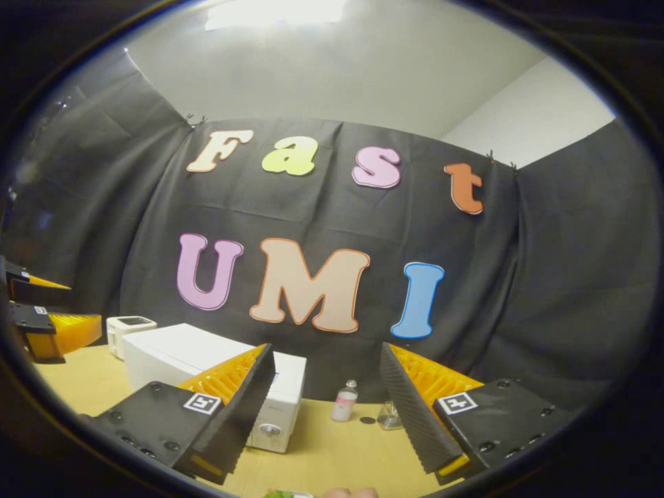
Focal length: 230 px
> Is the pink label at (344, 402) farther from the camera than pixel (472, 293)?
No.
> Is pixel (243, 125) farther from the camera than pixel (345, 93)?
No.
> Is pixel (352, 407) farther from the camera than pixel (236, 221)?
No.
> Taking depth into account, what's the distance between pixel (345, 93) and the pink label at (344, 402)? Tell me briefly.
Between pixel (345, 93) and the pink label at (344, 402), the distance is 241.5 centimeters.
